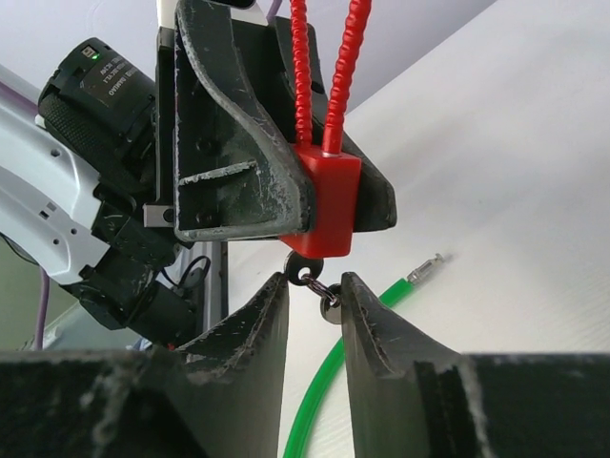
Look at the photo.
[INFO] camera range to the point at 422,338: 3.4 in
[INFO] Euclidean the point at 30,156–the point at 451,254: 12.7 in
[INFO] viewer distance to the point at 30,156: 11.2 in
